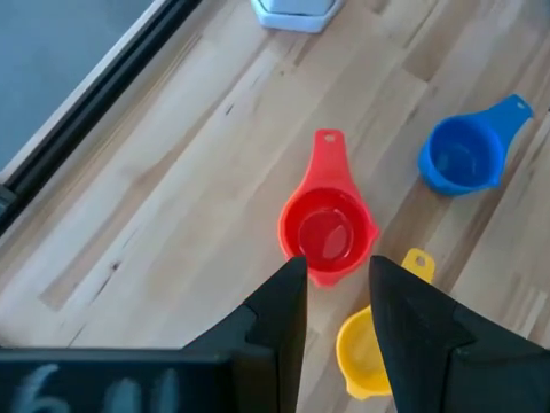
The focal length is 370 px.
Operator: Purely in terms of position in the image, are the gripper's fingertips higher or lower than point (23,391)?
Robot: higher
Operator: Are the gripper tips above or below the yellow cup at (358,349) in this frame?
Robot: above
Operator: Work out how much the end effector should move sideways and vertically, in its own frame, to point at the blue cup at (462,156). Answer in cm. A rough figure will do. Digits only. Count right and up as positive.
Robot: (+16, -3)
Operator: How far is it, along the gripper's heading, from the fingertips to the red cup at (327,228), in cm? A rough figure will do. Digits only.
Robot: 24
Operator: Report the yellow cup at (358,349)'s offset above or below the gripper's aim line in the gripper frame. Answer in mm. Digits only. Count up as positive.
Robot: -191
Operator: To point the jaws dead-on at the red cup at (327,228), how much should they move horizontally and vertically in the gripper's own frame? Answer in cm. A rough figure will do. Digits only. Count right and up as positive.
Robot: (+1, -9)
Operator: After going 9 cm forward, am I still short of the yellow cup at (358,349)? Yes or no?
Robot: yes
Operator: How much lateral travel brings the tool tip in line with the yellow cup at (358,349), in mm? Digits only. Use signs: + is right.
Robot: +37
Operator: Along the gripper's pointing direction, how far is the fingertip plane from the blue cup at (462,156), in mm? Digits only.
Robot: 300
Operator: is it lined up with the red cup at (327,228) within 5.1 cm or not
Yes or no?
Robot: no
